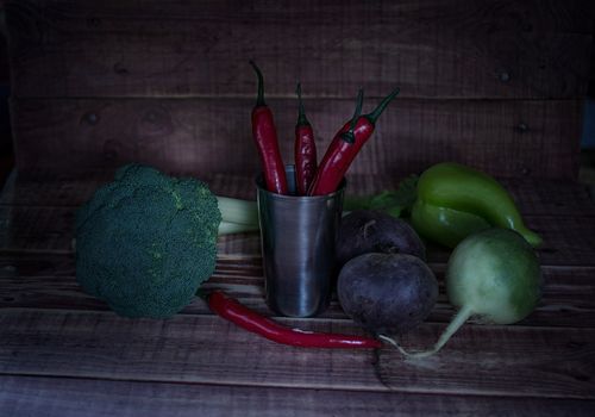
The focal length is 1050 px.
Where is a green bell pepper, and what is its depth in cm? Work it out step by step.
Position in the image: (463, 205)
Endpoints: (417, 195), (540, 237)
Size in the image = √((540 − 417)² + (237 − 195)²) = 130 px
True size ≈ 11.7 cm
Distance = focal length × true size / size in the image = 1050 × 11.7 / 130 = 94.5 cm
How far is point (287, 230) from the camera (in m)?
0.81
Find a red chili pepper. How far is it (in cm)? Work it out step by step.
Position in the image: (280, 330)
Endpoints: (208, 305), (380, 347)
Size in the image = √((380 − 208)² + (347 − 305)²) = 177 px
True size ≈ 13.6 cm
Distance = focal length × true size / size in the image = 1050 × 13.6 / 177 = 80.7 cm
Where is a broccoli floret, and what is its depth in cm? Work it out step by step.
Position in the image: (146, 242)
Endpoints: (107, 303), (188, 178)
Size in the image = √((188 − 107)² + (303 − 178)²) = 149 px
True size ≈ 11.6 cm
Distance = focal length × true size / size in the image = 1050 × 11.6 / 149 = 81.7 cm
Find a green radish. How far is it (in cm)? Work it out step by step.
Position in the image: (489, 281)
Endpoints: (409, 356), (528, 244)
Size in the image = √((528 − 409)² + (356 − 244)²) = 163 px
True size ≈ 12.5 cm
Distance = focal length × true size / size in the image = 1050 × 12.5 / 163 = 80.5 cm
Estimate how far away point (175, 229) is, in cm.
82.2
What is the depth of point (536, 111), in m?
1.09
